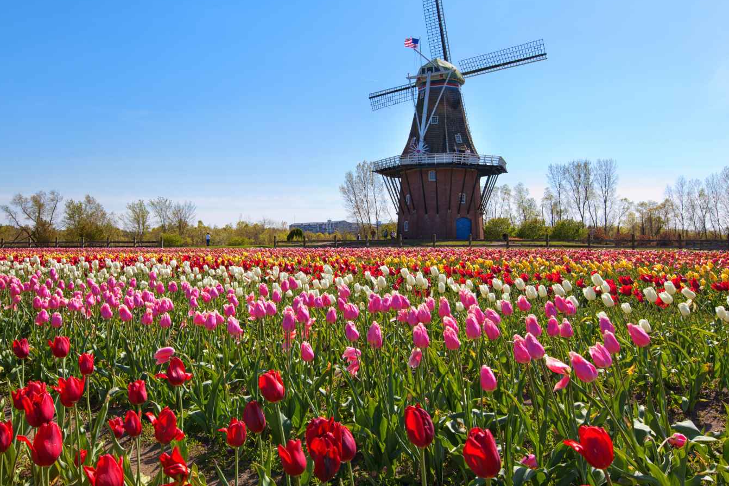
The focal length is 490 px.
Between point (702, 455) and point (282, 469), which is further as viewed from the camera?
point (282, 469)

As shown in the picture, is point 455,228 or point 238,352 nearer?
point 238,352

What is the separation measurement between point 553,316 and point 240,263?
29.4ft

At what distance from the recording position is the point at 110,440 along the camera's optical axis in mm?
3637

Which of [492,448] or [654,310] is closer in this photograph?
[492,448]

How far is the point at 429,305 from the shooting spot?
12.9 ft

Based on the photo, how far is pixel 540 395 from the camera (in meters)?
3.27

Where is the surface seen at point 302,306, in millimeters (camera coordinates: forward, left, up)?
(3635, 455, -467)

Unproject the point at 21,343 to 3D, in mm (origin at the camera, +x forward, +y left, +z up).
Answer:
(3289, 2282, -669)

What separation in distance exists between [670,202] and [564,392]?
250ft

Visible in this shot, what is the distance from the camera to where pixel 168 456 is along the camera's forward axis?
1642 millimetres

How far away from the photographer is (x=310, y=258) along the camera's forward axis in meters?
13.3

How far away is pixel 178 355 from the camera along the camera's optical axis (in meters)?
4.68

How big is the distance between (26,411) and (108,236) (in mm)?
51629

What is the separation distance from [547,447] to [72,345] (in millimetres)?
4688

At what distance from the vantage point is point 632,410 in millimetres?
3139

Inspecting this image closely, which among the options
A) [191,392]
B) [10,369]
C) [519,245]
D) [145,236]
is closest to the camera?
[191,392]

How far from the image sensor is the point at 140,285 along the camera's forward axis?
732cm

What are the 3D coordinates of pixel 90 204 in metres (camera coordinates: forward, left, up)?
(53.94, 30.09, 4.23)

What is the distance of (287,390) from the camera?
3.48 metres

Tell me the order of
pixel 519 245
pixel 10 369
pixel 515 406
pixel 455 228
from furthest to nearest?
pixel 455 228, pixel 519 245, pixel 10 369, pixel 515 406

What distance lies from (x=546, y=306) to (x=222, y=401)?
8.15 ft

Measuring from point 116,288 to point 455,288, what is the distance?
144 inches
